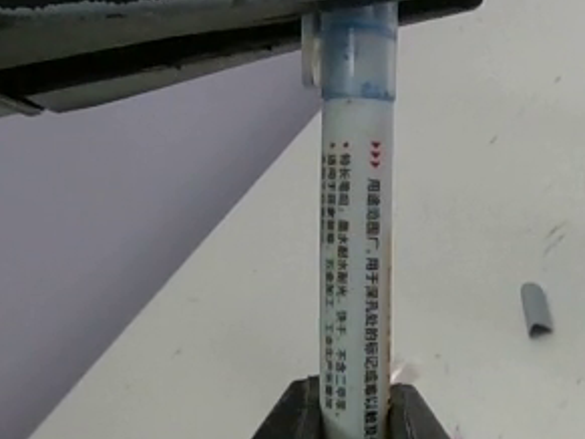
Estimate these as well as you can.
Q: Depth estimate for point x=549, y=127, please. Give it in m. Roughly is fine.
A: 0.51 m.
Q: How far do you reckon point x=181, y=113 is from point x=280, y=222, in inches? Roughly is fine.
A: roughly 5 in
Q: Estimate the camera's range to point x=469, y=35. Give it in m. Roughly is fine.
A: About 0.63 m.
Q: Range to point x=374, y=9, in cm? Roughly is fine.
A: Around 12 cm.
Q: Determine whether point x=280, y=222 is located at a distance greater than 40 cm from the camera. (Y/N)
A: Y
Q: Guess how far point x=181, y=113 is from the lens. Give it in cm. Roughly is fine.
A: The depth is 67 cm.
